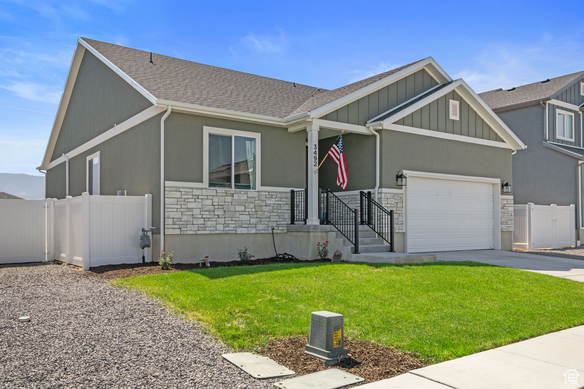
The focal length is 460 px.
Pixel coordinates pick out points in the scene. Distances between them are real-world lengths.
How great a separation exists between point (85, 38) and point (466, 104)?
497 inches

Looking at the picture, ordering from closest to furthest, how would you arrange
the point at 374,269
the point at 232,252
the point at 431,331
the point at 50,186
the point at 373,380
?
the point at 373,380
the point at 431,331
the point at 374,269
the point at 232,252
the point at 50,186

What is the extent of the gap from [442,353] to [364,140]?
29.0 feet

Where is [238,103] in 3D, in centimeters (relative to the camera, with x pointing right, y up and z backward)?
(-142, 244, -1218)

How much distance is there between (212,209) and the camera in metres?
11.2

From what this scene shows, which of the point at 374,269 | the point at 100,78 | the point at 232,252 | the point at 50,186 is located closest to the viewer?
the point at 374,269

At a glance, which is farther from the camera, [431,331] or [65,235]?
[65,235]

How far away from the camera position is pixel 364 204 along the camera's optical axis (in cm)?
1243

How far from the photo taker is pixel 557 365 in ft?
14.1

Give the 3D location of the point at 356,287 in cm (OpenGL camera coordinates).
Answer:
(105, -152, -744)

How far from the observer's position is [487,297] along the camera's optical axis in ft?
22.9

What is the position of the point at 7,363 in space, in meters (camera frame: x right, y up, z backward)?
(-2.60, -1.55, -4.19)

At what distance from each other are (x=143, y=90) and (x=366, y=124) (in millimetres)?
5817

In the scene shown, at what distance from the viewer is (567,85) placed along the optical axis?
20.0 metres

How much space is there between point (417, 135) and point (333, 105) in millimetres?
2966

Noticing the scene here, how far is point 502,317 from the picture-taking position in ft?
19.4

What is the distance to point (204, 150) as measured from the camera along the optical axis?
11148 mm

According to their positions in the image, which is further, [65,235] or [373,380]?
[65,235]

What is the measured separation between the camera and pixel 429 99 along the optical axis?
1327 centimetres

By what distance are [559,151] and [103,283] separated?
18086 millimetres

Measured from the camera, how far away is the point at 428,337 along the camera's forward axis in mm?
5012

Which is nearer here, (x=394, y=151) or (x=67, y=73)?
(x=394, y=151)

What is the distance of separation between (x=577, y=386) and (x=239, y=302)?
4.03 m
